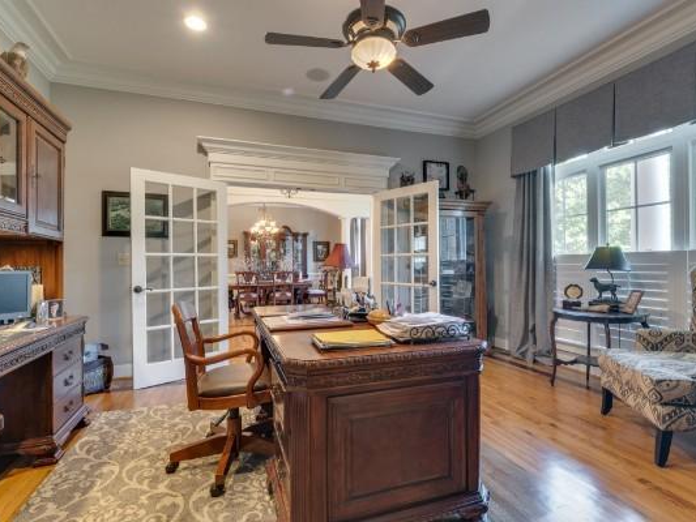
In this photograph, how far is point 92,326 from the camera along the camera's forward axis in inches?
128

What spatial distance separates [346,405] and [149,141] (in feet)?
10.7

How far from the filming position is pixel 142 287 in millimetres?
3089

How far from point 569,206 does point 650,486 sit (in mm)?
2679

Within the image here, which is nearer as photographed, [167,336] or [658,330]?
[658,330]

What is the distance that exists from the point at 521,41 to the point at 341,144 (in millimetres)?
1922

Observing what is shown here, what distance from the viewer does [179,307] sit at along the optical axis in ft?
6.45

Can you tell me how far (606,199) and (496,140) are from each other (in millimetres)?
1437

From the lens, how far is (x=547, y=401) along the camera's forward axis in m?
2.85

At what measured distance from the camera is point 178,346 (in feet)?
11.2

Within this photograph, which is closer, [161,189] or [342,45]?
[342,45]

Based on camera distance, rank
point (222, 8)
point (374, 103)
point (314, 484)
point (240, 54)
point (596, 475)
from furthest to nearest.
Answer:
point (374, 103) → point (240, 54) → point (222, 8) → point (596, 475) → point (314, 484)

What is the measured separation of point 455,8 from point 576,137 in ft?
5.54

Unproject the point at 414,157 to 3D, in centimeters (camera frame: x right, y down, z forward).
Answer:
(81, -126, 444)

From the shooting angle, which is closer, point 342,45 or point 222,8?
point 342,45

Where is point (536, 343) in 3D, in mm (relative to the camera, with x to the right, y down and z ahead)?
(1934, 854, 3779)

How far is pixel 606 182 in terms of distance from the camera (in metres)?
3.43

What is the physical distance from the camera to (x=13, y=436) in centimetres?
199

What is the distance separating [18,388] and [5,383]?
0.07 meters

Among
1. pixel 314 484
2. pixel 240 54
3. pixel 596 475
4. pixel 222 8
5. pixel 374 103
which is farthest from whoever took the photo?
pixel 374 103

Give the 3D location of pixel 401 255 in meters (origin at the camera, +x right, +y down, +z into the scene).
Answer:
(0.60, -0.07, 4.07)

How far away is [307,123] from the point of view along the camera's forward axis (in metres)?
3.96

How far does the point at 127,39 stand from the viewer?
282 cm
